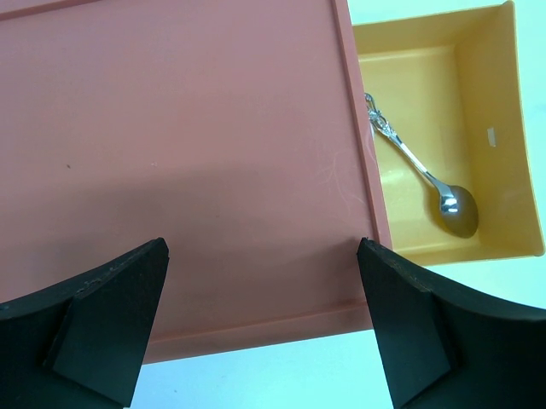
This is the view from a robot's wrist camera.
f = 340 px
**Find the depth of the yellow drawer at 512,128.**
9.6 inches.

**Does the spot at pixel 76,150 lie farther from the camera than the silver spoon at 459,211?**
Nope.

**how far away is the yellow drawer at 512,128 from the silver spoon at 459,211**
3.2 inches.

